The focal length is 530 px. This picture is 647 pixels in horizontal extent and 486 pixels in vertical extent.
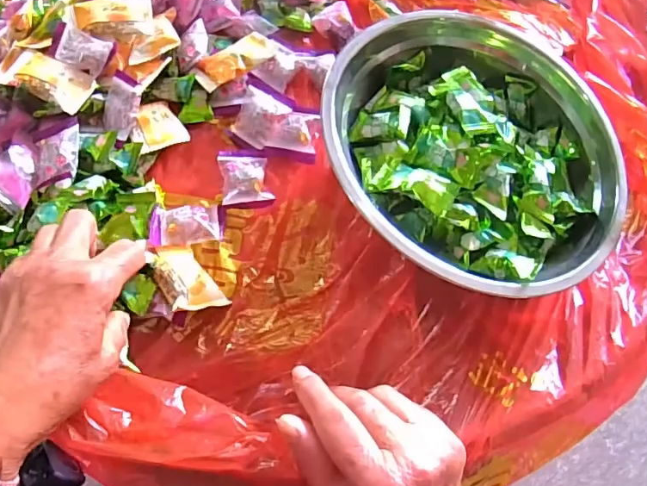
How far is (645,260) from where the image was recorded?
0.354 m

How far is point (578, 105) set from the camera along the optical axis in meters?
0.353

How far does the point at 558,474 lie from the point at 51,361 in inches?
39.71

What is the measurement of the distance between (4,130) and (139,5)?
0.462 feet

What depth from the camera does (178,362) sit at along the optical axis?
31.8 centimetres

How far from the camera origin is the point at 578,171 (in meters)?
0.369

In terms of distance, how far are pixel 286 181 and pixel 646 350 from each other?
0.928ft

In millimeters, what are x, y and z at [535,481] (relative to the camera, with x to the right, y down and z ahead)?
(437, 424, 899)

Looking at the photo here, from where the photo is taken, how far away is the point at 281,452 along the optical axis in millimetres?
260

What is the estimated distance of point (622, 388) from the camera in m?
0.319

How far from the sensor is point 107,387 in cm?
27.5

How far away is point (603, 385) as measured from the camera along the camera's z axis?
1.004ft

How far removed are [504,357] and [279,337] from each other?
14.3cm

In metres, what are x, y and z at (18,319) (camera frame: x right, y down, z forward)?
(-0.147, 0.033, 0.223)

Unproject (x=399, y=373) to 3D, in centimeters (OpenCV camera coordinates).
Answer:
(5.0, 8.0, 32.7)

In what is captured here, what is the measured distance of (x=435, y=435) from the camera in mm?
254
